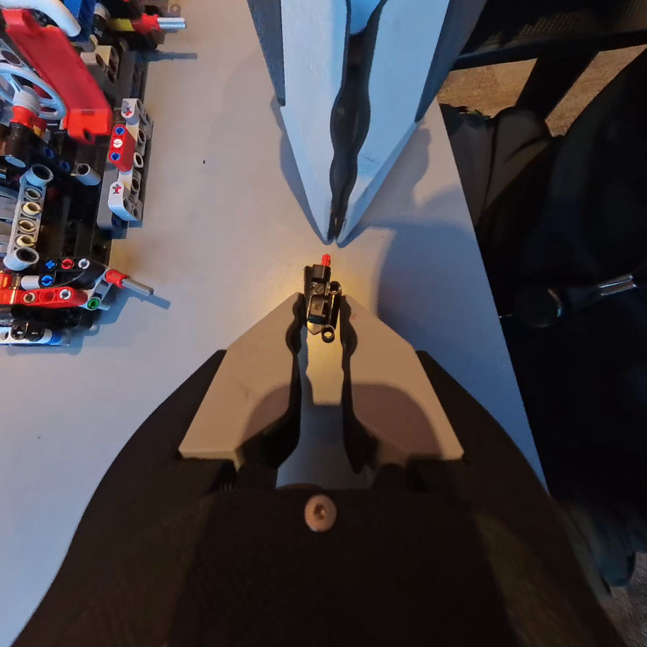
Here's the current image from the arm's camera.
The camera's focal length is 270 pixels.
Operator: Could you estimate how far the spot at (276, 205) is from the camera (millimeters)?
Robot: about 165 mm
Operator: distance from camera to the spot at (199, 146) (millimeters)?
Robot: about 171 mm
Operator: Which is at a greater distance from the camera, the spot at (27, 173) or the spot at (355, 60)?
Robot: the spot at (355, 60)
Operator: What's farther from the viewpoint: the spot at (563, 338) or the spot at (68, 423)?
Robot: the spot at (563, 338)
